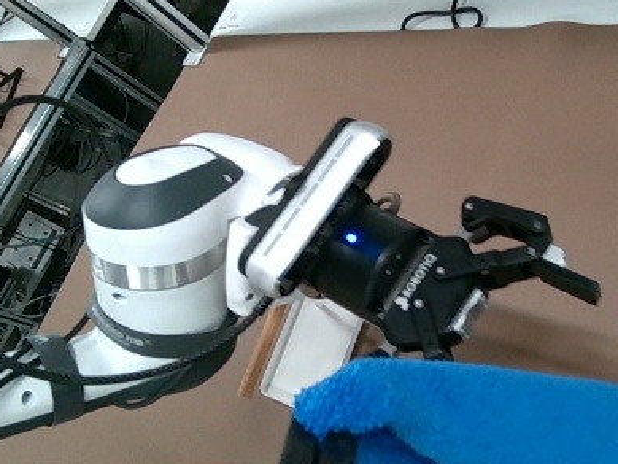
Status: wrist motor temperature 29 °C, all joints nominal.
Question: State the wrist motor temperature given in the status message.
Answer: The wrist motor temperature is 29 °C.

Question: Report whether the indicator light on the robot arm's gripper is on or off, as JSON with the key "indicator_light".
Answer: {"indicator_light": "on"}

Question: How far does the surface at [70, 347] lie from the point of view of this shot?
Answer: 44.6 cm

Question: Quick sanity check: the surface at [3, 50] more than 100 cm out from the camera?
Answer: Yep

Question: how far apart the surface at [205, 139] and the towel located at [539, 455]
Answer: 30.5 cm

Question: Tell me whether the surface at [126, 162] is closer to the camera than the towel located at [539, 455].
Answer: Nope

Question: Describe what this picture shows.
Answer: A white and black robot arm with a black gripper reaches over a brown surface, with a blue cloth in the foreground and a white tray below the arm.

